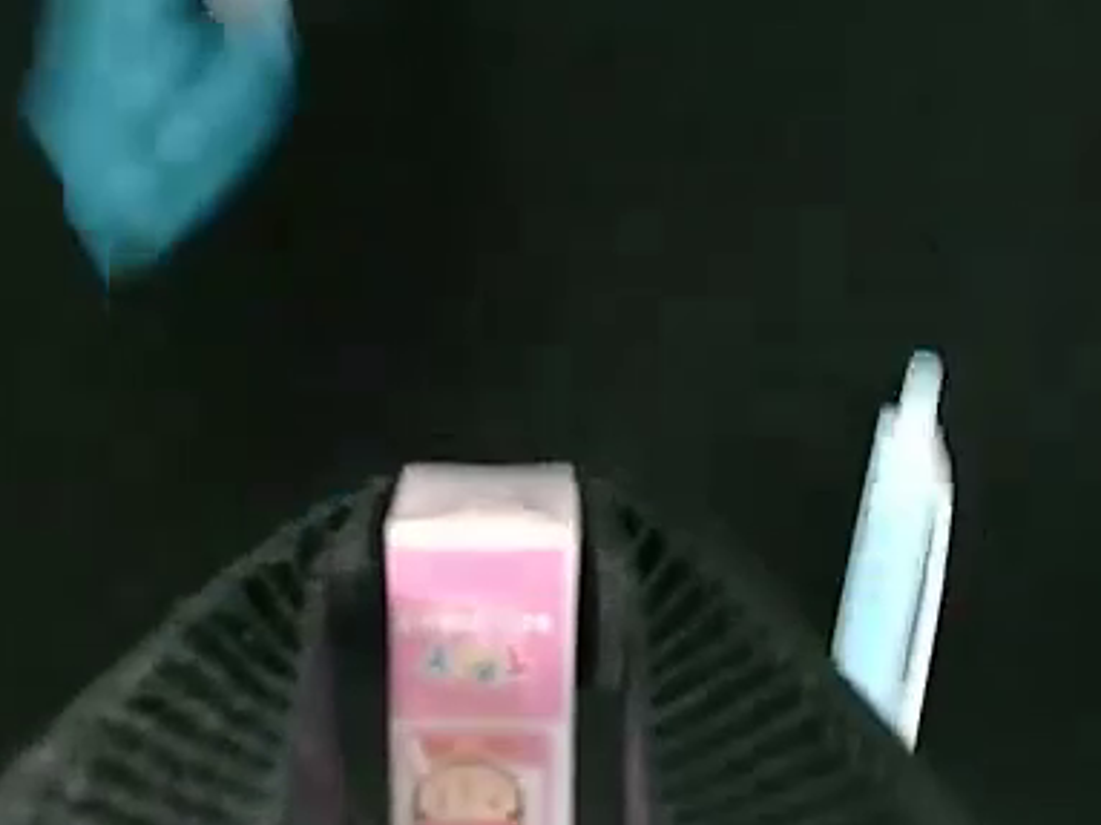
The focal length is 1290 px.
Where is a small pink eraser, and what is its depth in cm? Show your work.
Location: (484, 544)
Endpoints: (392, 750), (573, 750)
Size in the image = 573 - 392 = 181 px
Actual size ≈ 1.7 cm
Depth = focal length · actual size / size in the image = 1290 · 1.7 / 181 = 12.1 cm
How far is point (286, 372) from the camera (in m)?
0.205
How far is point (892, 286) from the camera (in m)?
0.209
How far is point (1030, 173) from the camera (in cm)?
21.4
